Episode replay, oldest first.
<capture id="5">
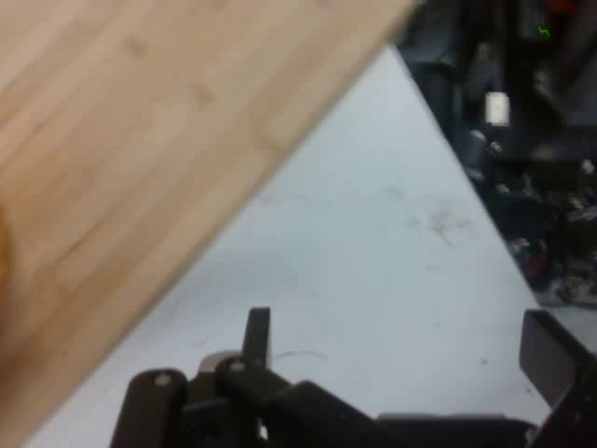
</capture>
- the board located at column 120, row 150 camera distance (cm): 44.6
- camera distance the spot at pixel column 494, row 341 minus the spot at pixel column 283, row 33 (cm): -6.9
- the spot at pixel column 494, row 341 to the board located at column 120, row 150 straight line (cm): 31.1
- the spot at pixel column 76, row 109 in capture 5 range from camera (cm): 45.7
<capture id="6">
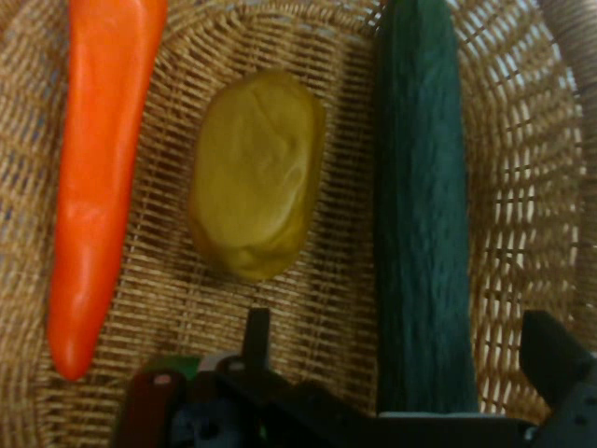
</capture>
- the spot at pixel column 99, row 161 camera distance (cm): 22.8
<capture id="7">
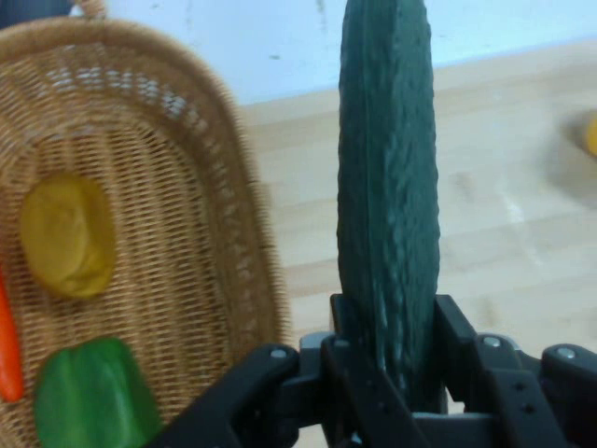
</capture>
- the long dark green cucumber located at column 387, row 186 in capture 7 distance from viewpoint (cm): 15.7
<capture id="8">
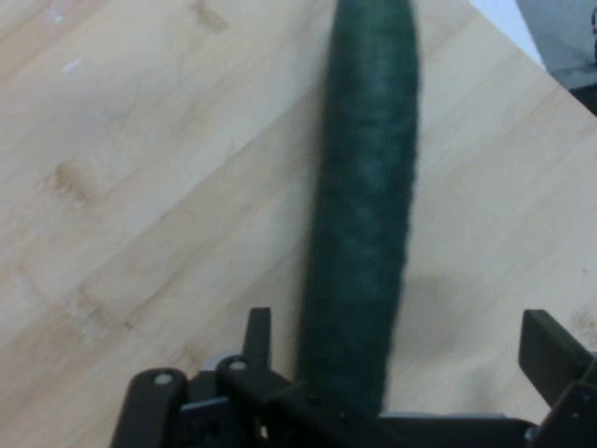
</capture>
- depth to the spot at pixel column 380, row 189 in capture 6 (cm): 23.9
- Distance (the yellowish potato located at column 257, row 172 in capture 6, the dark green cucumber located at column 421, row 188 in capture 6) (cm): 6.5
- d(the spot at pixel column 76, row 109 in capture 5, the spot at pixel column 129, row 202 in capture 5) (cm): 9.2
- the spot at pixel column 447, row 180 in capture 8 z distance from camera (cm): 24.2
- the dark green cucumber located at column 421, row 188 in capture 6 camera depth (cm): 22.3
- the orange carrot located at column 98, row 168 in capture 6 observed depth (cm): 22.8
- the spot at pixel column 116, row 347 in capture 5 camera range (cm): 41.2
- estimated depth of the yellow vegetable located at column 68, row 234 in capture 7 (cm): 37.0
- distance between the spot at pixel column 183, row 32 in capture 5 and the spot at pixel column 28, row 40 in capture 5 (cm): 13.2
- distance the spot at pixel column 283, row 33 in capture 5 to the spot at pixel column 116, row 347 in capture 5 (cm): 27.4
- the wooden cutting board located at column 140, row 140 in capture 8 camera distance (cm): 24.7
